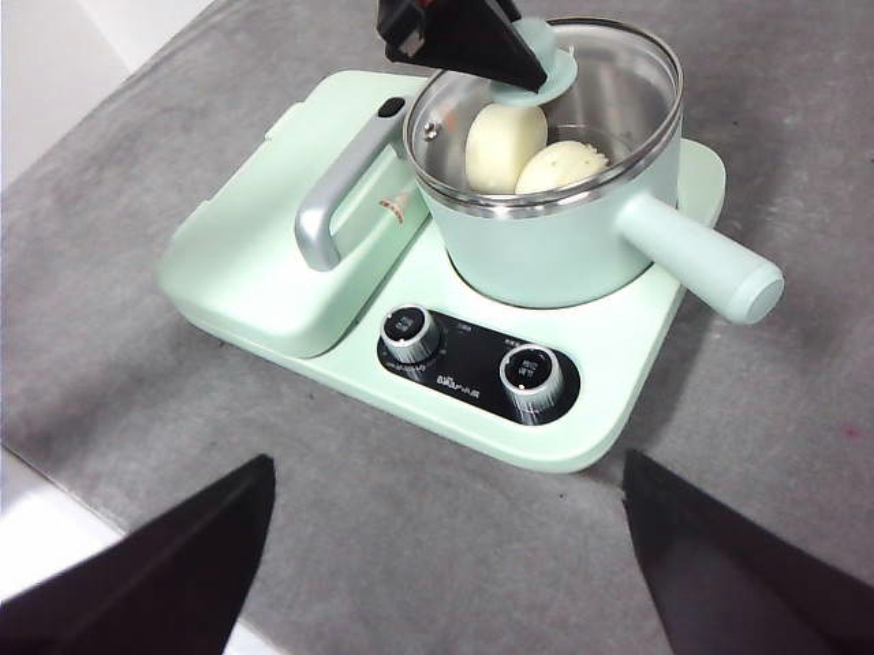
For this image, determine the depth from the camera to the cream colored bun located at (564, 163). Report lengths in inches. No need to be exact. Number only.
14

